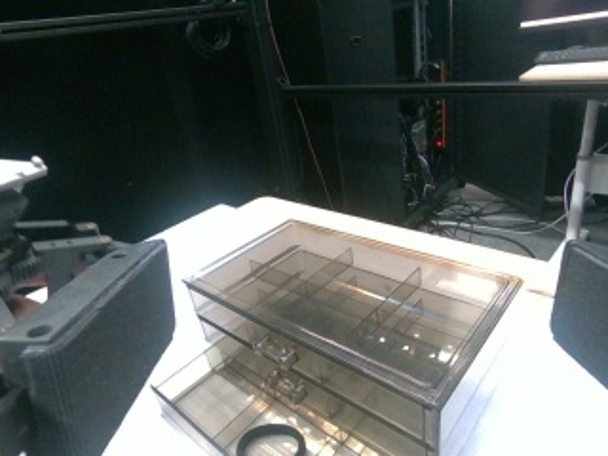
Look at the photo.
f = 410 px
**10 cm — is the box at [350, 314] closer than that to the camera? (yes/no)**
no

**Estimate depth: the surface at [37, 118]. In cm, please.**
106.8 cm

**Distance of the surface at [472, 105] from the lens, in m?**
2.001 m

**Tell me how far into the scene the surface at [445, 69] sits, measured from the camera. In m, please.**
2.071 m

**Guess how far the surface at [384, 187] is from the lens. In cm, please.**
183.0 cm

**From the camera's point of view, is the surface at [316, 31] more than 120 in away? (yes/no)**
no

